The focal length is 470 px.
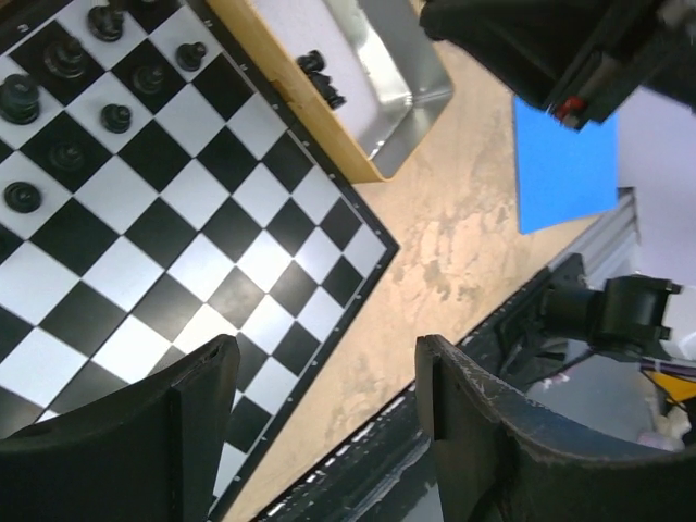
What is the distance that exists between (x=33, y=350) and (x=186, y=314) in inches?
3.17

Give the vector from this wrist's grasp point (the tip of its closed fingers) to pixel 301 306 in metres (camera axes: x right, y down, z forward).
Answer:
(-0.029, 0.007, 0.196)

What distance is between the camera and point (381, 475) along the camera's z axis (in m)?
0.42

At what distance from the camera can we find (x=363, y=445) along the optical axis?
16.04 inches

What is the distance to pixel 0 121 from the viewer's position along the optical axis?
0.23m

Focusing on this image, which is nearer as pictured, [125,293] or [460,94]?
[125,293]

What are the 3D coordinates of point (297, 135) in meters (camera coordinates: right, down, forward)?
(-0.035, -0.088, 0.331)

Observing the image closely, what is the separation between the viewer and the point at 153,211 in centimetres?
27.4

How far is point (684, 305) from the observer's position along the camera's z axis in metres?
0.44

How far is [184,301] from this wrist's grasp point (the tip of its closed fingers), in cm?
17.1

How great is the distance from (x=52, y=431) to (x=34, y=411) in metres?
0.22

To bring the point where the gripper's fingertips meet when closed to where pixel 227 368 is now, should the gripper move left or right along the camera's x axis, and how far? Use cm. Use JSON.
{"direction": "left", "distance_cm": 2.9}

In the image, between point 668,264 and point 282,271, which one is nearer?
point 282,271

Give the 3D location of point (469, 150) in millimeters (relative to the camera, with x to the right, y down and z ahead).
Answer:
(124, -113, 476)

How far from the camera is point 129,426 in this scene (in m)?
0.08

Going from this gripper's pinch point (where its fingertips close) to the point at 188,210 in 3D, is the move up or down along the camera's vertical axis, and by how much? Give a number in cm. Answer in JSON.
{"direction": "up", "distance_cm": 5.7}

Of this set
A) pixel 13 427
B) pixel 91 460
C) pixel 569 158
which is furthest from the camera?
pixel 569 158

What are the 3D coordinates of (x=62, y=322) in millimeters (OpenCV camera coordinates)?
(-152, 33, 249)

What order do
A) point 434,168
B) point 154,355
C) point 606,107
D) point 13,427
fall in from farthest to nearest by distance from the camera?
1. point 434,168
2. point 154,355
3. point 13,427
4. point 606,107

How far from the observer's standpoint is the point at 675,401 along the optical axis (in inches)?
31.58

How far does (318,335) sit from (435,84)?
0.23 meters

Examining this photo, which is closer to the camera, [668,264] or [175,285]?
[175,285]

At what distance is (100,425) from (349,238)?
29.8 cm

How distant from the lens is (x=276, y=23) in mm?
329

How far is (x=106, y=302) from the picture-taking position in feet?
0.86

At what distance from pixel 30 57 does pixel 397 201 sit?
0.28m

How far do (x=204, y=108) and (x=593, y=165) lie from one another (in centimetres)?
53.6
